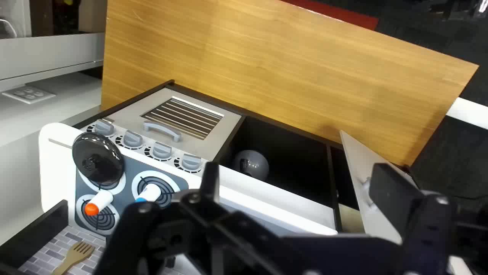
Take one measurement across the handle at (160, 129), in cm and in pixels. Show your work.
Actual span: about 10.1 cm
Edges: (143, 123), (180, 137)
Span in the image = sqrt((180 - 143)^2 + (137 - 123)^2) = 40 px
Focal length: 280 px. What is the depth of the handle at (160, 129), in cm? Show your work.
Distance from the camera = focal length * actual span / span in the image = 280 * 10.1 / 40 = 70.7 cm
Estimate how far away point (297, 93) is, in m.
0.962
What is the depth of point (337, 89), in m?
0.925
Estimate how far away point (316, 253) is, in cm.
8.7
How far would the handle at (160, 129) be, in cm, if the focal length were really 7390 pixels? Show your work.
Distance from the camera = focal length * actual span / span in the image = 7390 * 10.1 / 40 = 1866.0 cm
